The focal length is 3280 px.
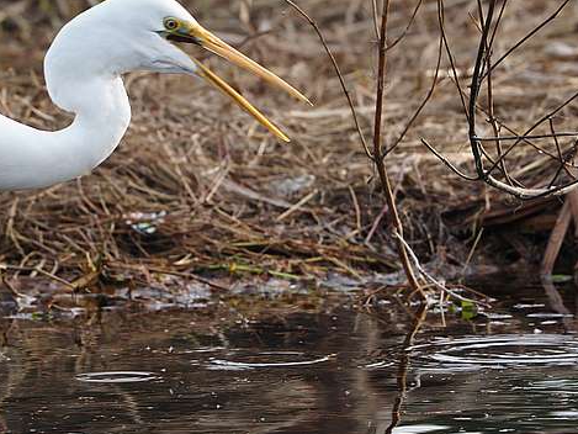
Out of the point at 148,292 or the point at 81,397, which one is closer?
the point at 81,397

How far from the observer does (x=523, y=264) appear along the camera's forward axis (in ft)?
48.9

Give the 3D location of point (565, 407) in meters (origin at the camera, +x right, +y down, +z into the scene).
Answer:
(0.84, 0.58, 9.94)

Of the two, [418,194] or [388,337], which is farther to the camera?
[418,194]

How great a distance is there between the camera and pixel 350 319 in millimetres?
12894

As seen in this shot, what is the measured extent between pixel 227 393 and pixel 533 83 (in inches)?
294

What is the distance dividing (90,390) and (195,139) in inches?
219

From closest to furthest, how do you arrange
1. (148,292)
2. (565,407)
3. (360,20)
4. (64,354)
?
(565,407)
(64,354)
(148,292)
(360,20)

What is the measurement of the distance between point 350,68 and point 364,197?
3.76 meters

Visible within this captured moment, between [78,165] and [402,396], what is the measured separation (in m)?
1.75

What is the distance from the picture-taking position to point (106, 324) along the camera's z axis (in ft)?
42.2

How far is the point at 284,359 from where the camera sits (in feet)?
37.9

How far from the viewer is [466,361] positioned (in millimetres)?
11266

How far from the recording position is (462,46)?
64.0 ft

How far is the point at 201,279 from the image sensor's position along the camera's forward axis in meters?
14.1

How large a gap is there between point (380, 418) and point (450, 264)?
491 cm

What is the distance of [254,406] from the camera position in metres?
10.3

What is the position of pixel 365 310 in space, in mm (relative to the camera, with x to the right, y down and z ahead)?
(308, 375, 13238)

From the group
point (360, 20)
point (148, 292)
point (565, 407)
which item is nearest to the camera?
point (565, 407)

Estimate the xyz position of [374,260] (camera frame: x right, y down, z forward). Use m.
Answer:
(0.38, 0.20, 14.65)

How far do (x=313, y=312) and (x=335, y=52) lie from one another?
6.72 meters

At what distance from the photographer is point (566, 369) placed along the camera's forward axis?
1095 cm

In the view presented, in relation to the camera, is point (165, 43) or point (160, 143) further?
point (160, 143)
